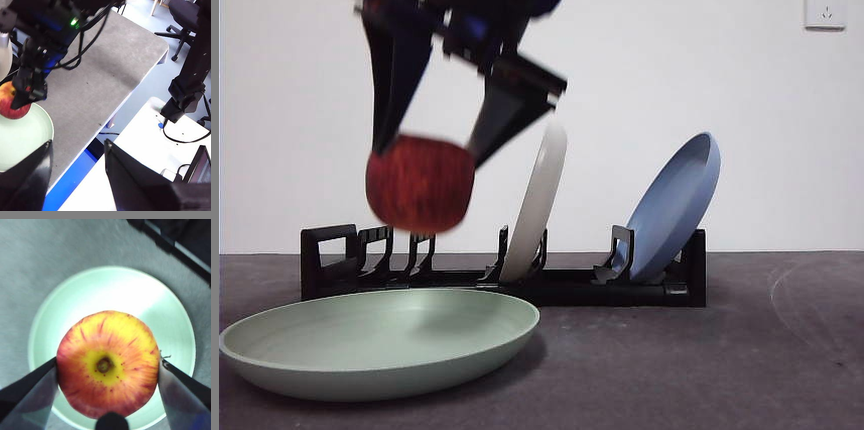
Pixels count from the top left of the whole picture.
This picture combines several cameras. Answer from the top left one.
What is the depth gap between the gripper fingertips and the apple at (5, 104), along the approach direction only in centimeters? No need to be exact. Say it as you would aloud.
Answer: twenty-seven centimetres
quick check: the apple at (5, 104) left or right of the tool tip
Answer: left
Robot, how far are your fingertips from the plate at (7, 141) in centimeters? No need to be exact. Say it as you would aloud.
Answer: forty-one centimetres
